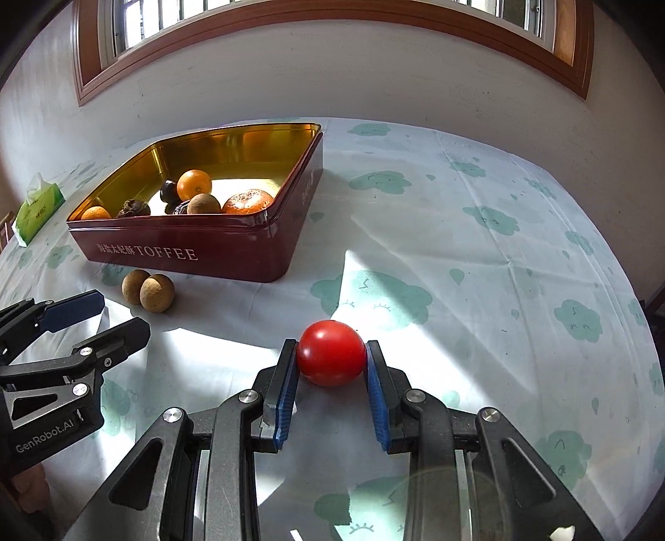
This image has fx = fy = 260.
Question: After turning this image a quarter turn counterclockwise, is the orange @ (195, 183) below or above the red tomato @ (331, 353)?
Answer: Below

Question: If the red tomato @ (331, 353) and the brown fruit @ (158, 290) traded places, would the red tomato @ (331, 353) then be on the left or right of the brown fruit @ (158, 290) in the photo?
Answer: Left

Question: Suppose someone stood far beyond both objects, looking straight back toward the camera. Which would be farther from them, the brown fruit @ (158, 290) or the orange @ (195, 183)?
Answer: The brown fruit

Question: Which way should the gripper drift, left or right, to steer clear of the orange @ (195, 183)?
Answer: Right

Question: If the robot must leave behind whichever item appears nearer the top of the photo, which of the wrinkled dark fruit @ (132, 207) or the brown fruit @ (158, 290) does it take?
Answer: The brown fruit

